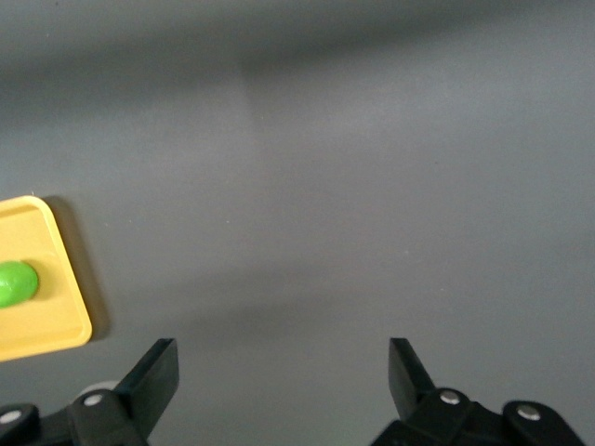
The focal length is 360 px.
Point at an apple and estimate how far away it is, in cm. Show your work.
Location: (17, 283)
Endpoints: (19, 261), (19, 303)
Size in pixels = 303 - 261 = 42 px
Real size ≈ 7.0 cm
Distance from the camera = focal length * real size / size in pixels = 360 * 7.0 / 42 = 60.0 cm
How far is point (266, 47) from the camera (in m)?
0.534
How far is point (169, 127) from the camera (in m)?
0.566
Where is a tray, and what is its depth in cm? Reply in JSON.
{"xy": [46, 325], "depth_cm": 64.7}
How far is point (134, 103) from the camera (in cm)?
56.2
